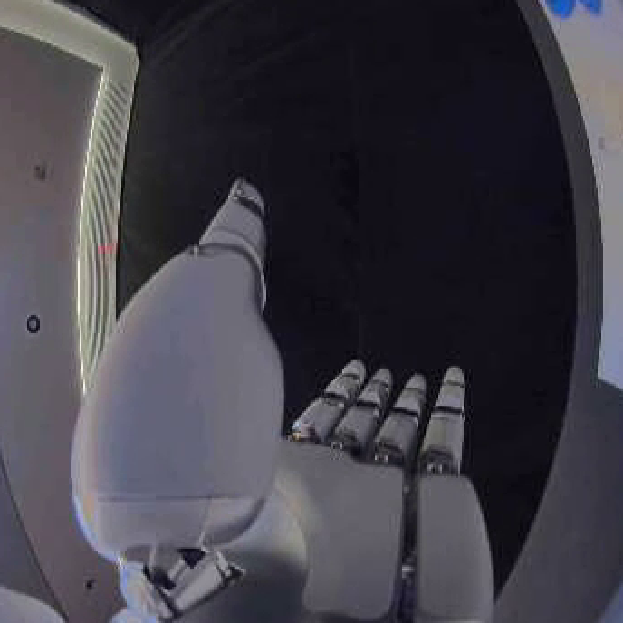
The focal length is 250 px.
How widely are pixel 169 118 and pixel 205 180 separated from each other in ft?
1.575

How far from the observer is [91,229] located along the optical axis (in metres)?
1.111

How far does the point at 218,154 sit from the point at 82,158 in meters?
1.335

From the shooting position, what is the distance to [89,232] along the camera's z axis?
110.6 cm

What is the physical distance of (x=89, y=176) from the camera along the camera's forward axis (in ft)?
3.550

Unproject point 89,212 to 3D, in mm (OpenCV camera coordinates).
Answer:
(-1395, -499, 1098)

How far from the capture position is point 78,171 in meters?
1.050

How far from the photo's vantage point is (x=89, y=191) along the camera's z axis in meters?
1.089

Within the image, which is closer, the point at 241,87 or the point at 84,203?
the point at 241,87

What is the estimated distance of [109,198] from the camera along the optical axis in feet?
3.807

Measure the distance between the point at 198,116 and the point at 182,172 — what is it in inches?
7.60

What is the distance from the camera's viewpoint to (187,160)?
0.798 metres

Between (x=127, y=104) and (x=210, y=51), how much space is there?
1.029 metres

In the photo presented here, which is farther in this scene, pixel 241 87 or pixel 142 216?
pixel 142 216

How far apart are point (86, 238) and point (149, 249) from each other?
70.0cm

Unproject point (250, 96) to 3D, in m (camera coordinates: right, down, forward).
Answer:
(-0.176, -0.544, 0.645)

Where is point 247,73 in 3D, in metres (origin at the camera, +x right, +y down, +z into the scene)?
(-0.194, -0.638, 0.651)

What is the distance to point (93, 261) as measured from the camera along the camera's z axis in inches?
44.29

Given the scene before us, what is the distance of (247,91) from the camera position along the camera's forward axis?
2.138ft

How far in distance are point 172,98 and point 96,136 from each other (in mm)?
846
